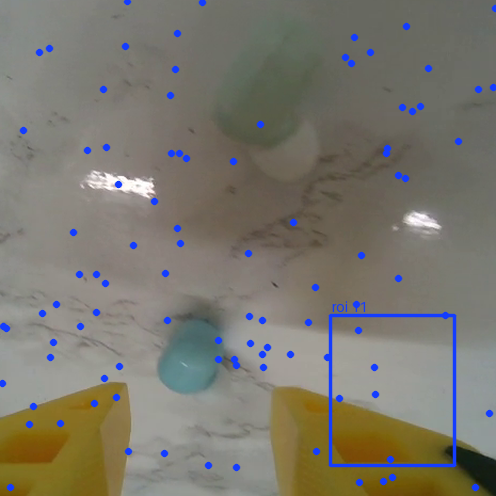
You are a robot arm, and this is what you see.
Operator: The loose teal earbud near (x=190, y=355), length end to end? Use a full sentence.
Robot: Taking its longest dimension, the loose teal earbud near (x=190, y=355) measures about 2.2 centimeters.
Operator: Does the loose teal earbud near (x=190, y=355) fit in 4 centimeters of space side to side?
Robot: yes
